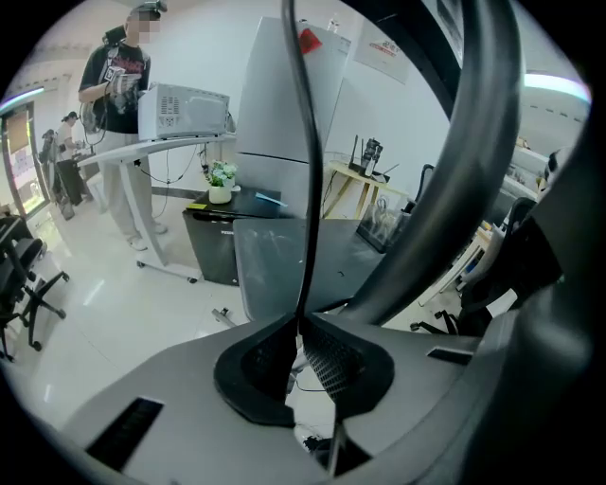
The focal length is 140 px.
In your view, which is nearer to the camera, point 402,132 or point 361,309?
point 361,309

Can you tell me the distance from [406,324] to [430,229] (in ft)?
3.875

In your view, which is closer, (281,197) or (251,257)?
(251,257)

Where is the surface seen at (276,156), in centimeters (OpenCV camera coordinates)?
(-14.9, -50.5, 79.7)

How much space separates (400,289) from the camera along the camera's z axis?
0.108m

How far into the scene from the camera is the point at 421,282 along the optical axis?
0.097 meters

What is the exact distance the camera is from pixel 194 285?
749 mm

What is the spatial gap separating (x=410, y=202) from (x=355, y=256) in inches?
45.26

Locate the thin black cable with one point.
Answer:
(313,170)

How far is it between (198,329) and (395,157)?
2.006m

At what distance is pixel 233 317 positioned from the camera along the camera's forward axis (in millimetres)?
678

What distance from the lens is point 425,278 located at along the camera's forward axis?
94 mm

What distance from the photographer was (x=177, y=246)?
941 mm

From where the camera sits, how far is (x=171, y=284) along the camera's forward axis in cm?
69.7

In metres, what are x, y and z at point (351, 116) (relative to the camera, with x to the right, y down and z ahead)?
(0.427, -1.036, 0.954)

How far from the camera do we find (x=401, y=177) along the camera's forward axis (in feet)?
4.068

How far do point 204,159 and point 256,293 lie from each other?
1749 mm
